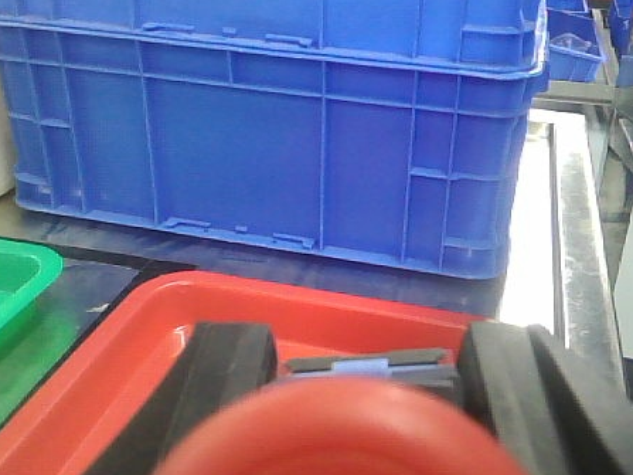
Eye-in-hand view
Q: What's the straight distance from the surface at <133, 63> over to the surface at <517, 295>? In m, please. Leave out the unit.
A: 0.323
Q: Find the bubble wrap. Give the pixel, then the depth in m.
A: Can't see any bubble wrap
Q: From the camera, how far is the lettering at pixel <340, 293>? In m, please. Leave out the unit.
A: Not in the image
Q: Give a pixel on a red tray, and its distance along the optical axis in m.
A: <115, 359>, 0.419 meters
